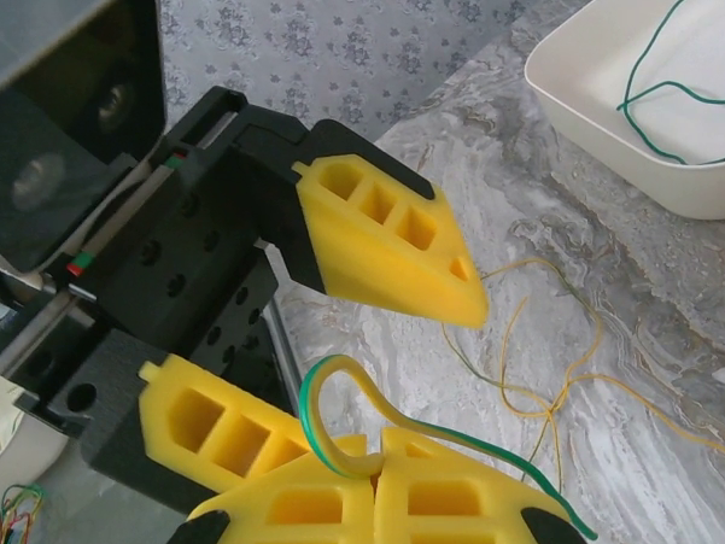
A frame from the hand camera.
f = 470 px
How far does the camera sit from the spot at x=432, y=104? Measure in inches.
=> 26.1 in from the camera.
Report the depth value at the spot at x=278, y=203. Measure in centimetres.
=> Around 13.8 cm.
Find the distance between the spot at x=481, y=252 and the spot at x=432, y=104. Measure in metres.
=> Looks like 0.291 m.
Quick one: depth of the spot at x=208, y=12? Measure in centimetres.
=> I'd estimate 58.9 cm.
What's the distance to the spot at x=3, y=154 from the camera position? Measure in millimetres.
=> The depth is 71 mm.
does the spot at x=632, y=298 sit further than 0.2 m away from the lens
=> yes
